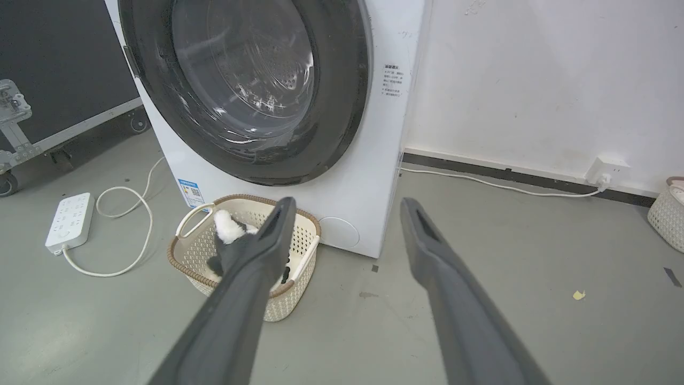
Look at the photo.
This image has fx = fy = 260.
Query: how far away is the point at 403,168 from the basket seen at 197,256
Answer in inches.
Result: 30.7
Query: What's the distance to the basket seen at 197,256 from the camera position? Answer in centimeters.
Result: 62.7
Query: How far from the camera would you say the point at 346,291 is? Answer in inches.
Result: 25.4
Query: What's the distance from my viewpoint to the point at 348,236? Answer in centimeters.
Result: 66.3
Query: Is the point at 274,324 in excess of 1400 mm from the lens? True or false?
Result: false
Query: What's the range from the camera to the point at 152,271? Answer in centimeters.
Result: 66.9
